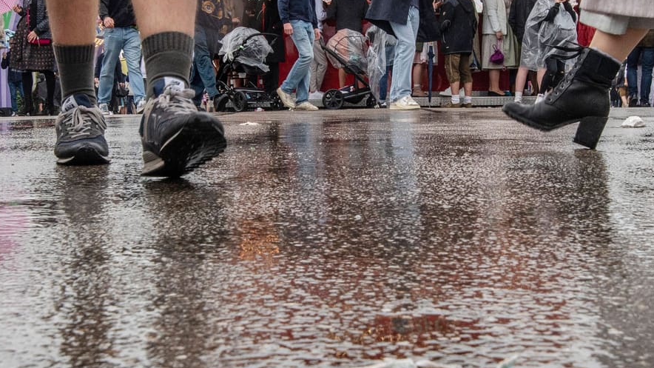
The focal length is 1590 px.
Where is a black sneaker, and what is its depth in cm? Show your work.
Pixel: (177, 135)
Edges: (176, 86), (180, 174)
Size in the image = sqrt((180 - 176)**2 + (174 - 86)**2) = 88 px
Actual size ~ 15.7 cm
Distance = focal length * actual size / size in the image = 1590 * 15.7 / 88 = 283.7 cm
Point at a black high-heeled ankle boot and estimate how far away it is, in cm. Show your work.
Pixel: (575, 98)
Edges: (531, 127), (621, 64)
Size in the image = sqrt((621 - 531)**2 + (127 - 64)**2) = 110 px
Actual size ~ 24.5 cm
Distance = focal length * actual size / size in the image = 1590 * 24.5 / 110 = 354.1 cm
